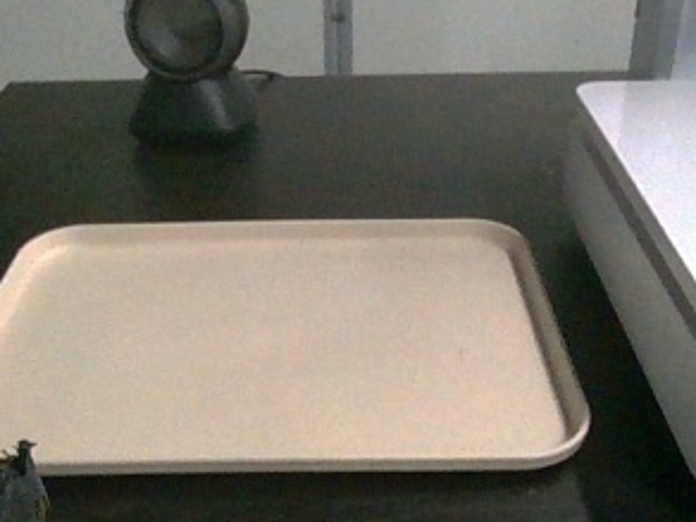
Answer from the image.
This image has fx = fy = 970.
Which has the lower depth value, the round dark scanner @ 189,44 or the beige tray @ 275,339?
The beige tray
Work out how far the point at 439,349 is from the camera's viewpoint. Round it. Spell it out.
Forty-nine centimetres
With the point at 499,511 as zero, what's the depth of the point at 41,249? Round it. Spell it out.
Nineteen centimetres
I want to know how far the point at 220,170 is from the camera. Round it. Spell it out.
Seventy centimetres
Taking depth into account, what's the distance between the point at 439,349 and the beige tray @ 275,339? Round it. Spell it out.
Nine centimetres
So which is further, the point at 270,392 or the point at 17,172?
The point at 17,172
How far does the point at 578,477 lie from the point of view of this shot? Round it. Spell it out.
Forty-one centimetres
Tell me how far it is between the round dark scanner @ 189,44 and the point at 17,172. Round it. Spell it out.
Sixteen centimetres
